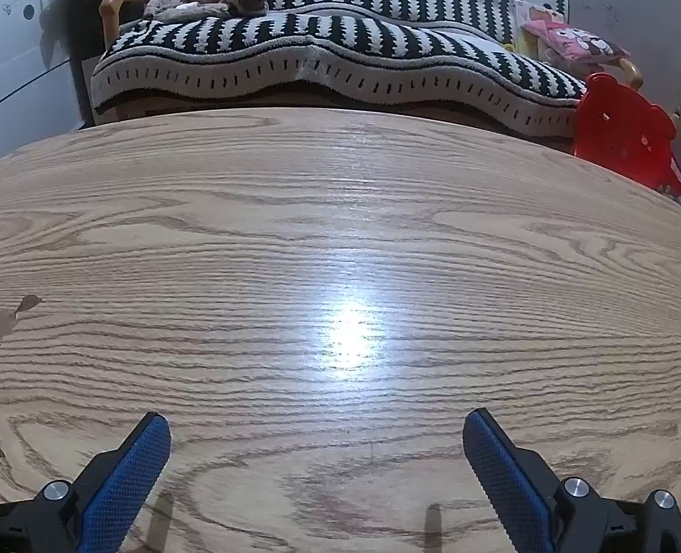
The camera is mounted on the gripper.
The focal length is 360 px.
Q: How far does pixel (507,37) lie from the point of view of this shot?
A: Roughly 109.2 centimetres
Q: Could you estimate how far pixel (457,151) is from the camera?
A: Roughly 33.3 centimetres
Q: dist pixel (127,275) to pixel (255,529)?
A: Roughly 15.3 centimetres
